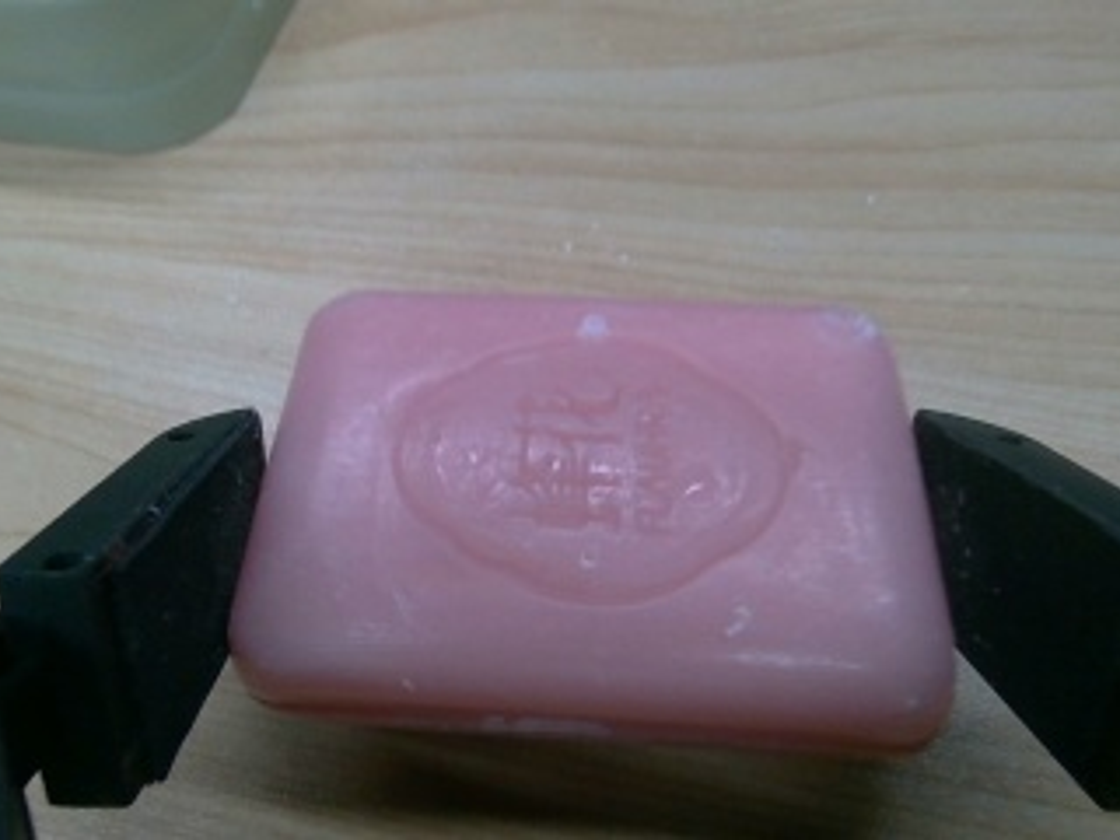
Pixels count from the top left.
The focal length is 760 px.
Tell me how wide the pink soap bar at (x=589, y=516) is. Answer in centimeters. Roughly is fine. 5
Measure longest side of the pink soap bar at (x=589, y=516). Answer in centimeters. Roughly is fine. 7
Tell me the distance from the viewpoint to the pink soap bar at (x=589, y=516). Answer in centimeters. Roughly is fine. 8
